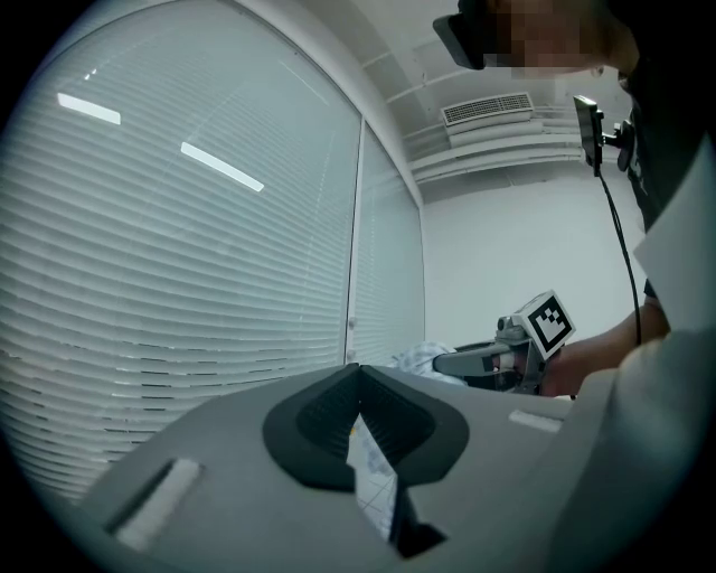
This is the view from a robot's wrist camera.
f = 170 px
- line length pixel (441, 167) to pixel (373, 242) (m): 1.47
- camera-to-pixel (373, 242) distance (m): 0.74
- 3D distance between pixel (258, 212) and pixel (426, 149) (m): 2.17
